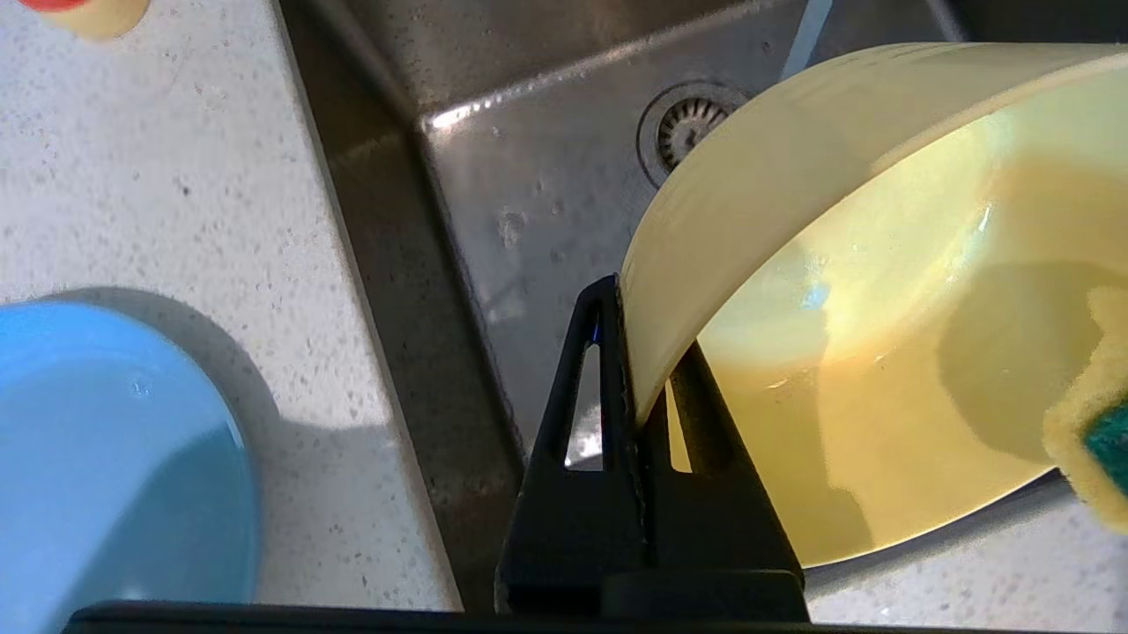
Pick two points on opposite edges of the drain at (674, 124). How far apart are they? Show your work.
Physical size ~ 9.4 cm
Edges: (639, 159), (716, 84)
Size in pixels = sqrt((716 - 639)**2 + (159 - 84)**2) = 107 px
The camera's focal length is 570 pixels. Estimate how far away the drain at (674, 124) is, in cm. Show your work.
Depth = focal length * physical size / size in pixels = 570 * 9.4 / 107 = 50.1 cm
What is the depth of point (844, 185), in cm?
7.0
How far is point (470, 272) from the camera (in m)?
0.449
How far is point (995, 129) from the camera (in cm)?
12.3
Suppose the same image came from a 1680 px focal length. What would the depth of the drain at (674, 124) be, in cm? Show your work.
Depth = focal length * physical size / size in pixels = 1680 * 9.4 / 107 = 147.6 cm
